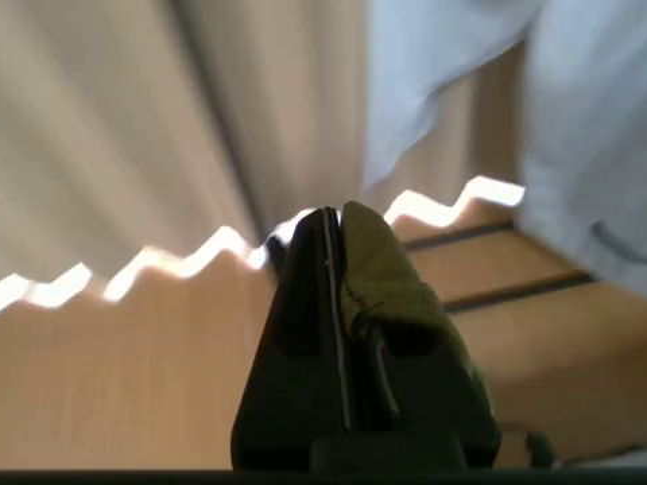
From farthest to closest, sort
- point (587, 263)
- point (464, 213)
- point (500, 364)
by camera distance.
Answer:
point (464, 213), point (500, 364), point (587, 263)

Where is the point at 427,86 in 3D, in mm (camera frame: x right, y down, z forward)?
(155, -233, 663)

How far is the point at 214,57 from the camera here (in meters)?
0.648

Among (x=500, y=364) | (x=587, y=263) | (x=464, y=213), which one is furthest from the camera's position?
(x=464, y=213)

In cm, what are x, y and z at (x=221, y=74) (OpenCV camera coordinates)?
(-15.7, -26.0, 67.7)

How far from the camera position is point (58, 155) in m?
0.773

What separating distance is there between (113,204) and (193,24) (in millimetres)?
447

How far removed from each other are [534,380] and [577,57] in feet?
1.940

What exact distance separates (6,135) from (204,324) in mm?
518

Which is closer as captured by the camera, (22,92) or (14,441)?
(22,92)

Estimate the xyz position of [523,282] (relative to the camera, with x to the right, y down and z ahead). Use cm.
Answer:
(41.7, 8.2, 93.6)

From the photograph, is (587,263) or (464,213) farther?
(464,213)

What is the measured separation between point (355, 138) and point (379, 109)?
0.430 ft

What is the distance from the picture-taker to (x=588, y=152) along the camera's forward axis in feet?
1.928

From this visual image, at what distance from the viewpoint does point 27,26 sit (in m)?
0.533

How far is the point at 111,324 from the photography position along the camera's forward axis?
1003 mm

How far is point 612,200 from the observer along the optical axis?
61.4 centimetres

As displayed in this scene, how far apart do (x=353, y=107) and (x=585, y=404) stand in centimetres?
66.4

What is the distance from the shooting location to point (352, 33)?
58.5 cm

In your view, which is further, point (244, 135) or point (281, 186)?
point (281, 186)

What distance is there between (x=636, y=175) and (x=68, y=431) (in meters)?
1.080

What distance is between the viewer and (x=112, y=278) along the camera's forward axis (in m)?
1.043

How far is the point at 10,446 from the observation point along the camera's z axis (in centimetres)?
88.6
